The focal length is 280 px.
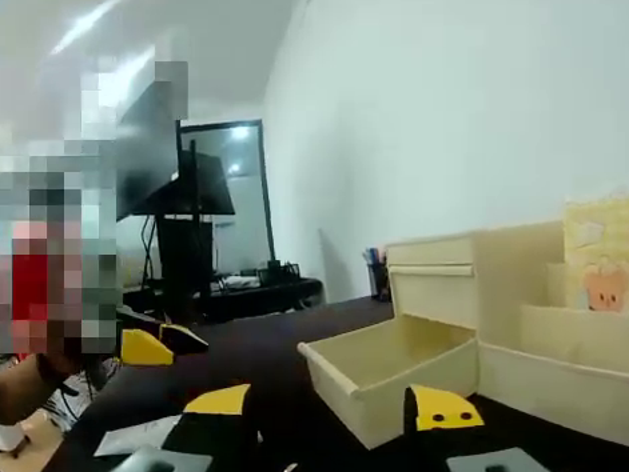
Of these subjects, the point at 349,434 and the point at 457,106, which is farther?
the point at 457,106

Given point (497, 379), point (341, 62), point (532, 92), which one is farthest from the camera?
point (341, 62)

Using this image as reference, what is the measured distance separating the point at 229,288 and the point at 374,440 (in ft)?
4.275

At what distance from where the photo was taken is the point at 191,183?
1.121m

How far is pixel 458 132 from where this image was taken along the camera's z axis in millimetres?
504

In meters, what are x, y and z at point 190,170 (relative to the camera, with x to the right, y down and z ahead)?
(-0.541, -0.294, 1.122)

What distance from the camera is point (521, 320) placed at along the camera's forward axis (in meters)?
0.211

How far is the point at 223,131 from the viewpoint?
2552 millimetres

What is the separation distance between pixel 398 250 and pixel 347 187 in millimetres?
763

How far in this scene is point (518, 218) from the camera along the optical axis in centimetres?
39.4

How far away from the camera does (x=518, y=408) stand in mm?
147

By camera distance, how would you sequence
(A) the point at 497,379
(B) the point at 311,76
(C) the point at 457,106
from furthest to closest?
(B) the point at 311,76 > (C) the point at 457,106 > (A) the point at 497,379

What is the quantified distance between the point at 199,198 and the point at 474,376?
1.216m

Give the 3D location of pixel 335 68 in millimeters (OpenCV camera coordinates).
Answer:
(73, -681, 995)

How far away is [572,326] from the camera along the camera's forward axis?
0.155 m

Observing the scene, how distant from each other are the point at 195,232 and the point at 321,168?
2.041 feet

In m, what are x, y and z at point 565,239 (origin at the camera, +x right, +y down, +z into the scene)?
(0.235, -0.003, 0.187)

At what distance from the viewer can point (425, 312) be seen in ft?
0.885

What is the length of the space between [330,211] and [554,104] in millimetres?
996

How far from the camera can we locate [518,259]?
214 mm

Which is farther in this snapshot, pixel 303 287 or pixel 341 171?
pixel 303 287

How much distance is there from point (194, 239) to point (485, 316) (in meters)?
1.110

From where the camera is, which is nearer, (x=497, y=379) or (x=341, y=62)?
(x=497, y=379)
